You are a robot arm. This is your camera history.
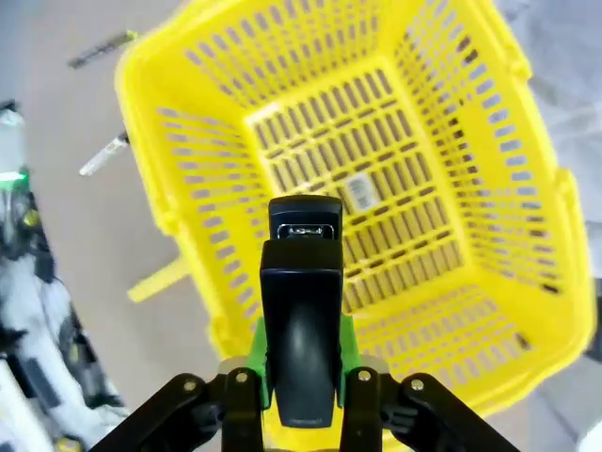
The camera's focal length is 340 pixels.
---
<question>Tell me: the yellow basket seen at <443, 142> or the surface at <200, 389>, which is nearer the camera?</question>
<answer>The surface at <200, 389></answer>
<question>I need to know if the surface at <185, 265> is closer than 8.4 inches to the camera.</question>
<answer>Nope</answer>
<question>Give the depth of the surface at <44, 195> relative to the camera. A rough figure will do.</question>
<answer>17 inches</answer>
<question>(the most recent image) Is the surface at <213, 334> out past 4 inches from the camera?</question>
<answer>Yep</answer>
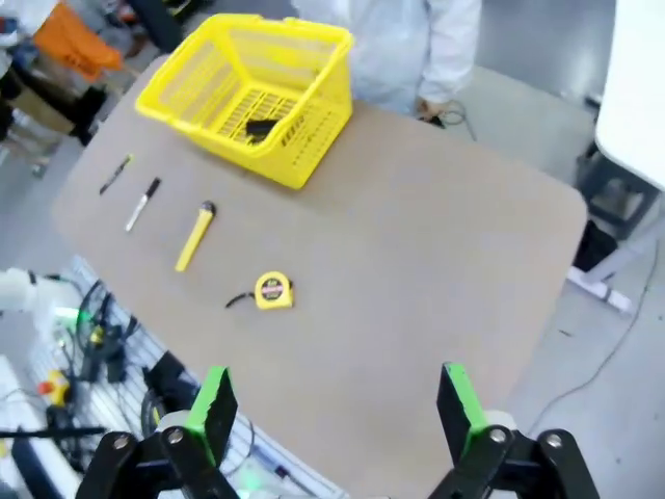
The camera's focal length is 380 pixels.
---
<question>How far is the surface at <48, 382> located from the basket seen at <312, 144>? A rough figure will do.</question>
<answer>36 inches</answer>
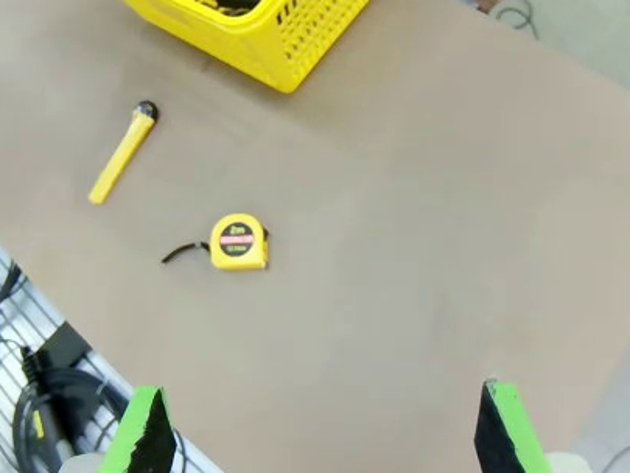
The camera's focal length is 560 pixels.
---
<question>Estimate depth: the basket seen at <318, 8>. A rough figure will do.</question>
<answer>22 inches</answer>
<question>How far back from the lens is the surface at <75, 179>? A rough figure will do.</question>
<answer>27 inches</answer>
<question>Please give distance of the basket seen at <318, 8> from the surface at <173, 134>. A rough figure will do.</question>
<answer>9 inches</answer>
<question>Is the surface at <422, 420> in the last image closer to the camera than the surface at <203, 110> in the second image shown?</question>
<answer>Yep</answer>
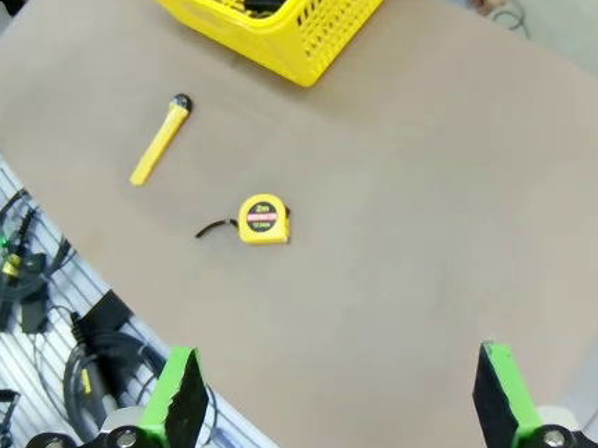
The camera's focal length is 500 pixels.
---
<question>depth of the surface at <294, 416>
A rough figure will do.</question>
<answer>21 inches</answer>
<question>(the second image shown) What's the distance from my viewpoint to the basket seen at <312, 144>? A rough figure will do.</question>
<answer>24 inches</answer>
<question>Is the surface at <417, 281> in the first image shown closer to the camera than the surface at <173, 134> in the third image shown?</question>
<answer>Yep</answer>
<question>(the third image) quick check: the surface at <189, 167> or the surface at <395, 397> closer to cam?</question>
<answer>The surface at <395, 397></answer>
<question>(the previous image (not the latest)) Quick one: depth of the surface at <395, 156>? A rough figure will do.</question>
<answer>24 inches</answer>
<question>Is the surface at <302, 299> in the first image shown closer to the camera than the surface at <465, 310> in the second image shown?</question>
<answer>Yep</answer>
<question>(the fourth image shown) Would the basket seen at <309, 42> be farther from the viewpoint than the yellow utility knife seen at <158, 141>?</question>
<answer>Nope</answer>
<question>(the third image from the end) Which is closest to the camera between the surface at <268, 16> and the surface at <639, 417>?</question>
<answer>The surface at <639, 417></answer>
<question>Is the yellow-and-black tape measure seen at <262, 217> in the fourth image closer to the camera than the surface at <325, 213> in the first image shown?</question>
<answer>Nope</answer>
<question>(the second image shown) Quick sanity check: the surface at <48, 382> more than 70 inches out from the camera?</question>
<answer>Nope</answer>
